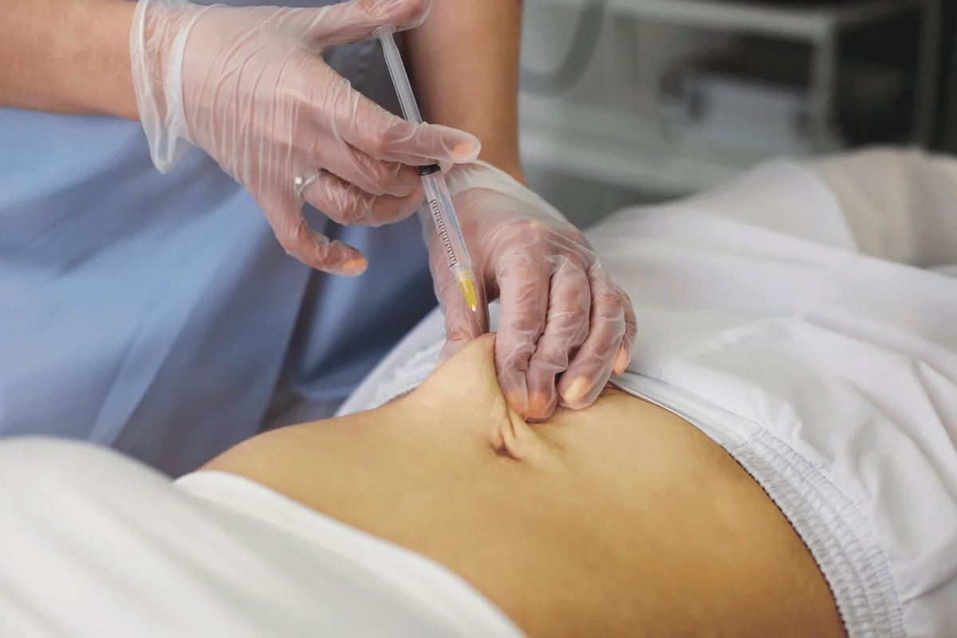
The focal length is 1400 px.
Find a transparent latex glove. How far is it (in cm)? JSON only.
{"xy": [532, 293], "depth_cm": 63.3}
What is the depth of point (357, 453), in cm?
58.9
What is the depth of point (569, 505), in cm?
58.3
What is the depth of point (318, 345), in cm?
77.8
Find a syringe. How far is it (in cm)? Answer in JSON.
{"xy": [432, 182], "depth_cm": 65.7}
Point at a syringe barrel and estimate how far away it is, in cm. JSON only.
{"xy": [445, 220], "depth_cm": 65.2}
